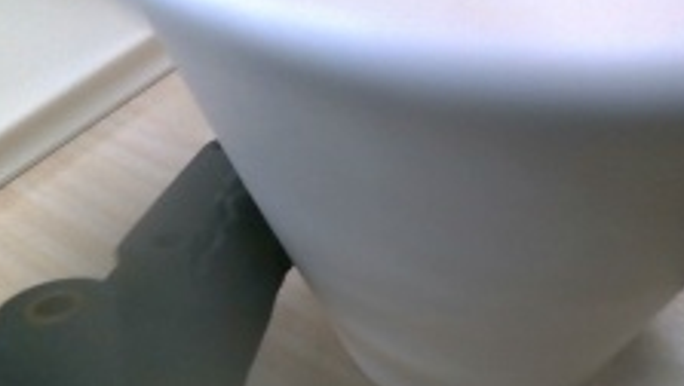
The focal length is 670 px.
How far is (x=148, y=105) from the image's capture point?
0.150 metres

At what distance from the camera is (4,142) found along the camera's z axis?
14.2cm

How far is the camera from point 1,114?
14.5 cm

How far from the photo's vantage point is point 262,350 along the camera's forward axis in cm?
12.0

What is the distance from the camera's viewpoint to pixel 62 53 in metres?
0.152

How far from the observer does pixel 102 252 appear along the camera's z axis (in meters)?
0.133

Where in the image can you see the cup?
(510,71)

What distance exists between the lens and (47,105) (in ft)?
0.477

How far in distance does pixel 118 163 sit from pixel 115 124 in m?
0.010

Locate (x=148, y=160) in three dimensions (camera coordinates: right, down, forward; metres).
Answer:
(-0.039, -0.007, 0.143)

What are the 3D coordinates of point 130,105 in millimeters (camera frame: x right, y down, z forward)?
(-46, -19, 151)

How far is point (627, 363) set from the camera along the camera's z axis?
0.110 m
